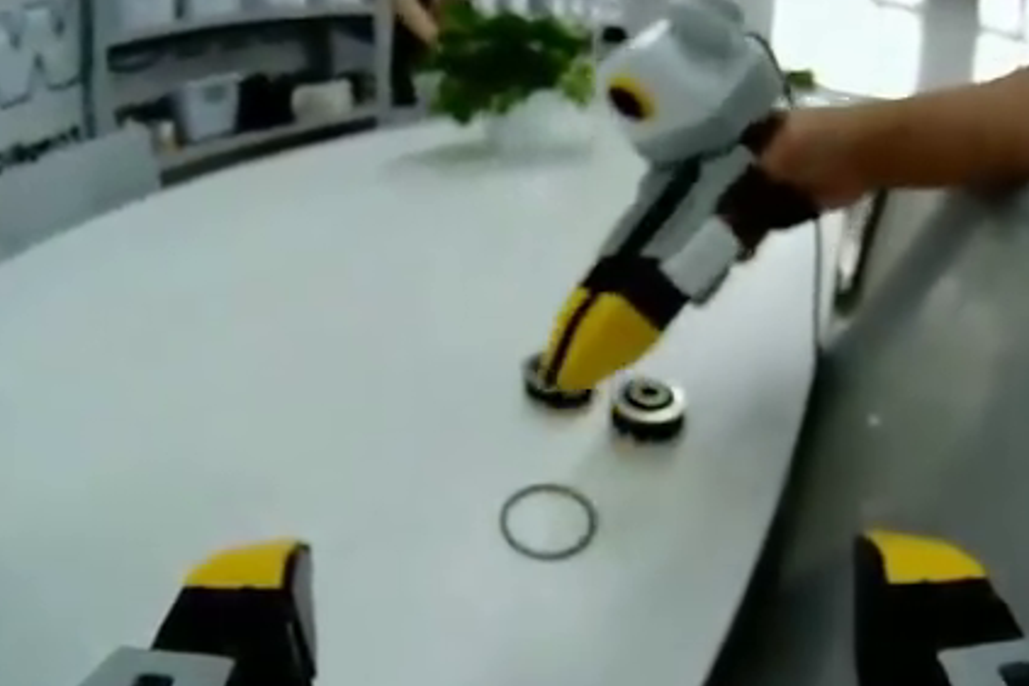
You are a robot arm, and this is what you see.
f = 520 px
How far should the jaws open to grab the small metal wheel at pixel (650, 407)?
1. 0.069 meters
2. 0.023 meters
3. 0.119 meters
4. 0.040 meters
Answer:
4
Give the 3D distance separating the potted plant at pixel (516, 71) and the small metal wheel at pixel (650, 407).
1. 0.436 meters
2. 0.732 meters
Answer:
2
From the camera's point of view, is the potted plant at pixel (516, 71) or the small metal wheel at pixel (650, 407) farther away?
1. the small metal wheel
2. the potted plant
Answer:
2
